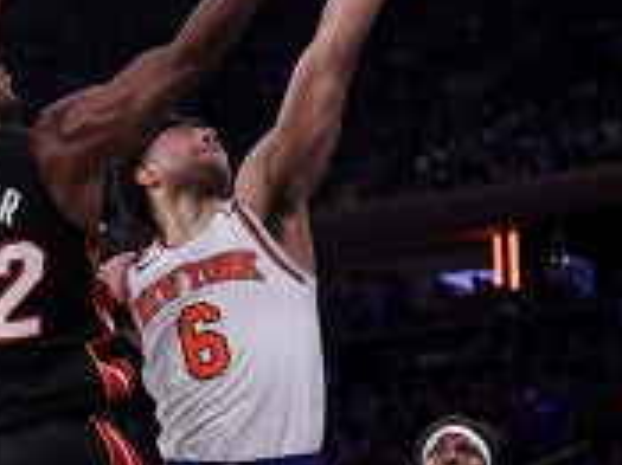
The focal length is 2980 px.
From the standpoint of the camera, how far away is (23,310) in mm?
6510

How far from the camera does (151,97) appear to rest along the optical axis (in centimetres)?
629

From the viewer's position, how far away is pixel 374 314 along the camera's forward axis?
102ft

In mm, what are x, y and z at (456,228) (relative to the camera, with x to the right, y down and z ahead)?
(1469, -35, 30202)

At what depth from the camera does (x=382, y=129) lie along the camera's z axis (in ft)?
106

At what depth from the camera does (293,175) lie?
7833 millimetres

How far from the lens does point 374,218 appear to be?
30425mm

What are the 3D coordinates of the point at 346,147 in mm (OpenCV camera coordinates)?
(384, -925, 32489)

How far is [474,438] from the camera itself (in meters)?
9.42

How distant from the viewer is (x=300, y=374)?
307 inches

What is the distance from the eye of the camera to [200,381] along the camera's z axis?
7.75 m

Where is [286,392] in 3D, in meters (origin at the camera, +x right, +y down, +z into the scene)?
(-0.06, 0.42, 7.76)
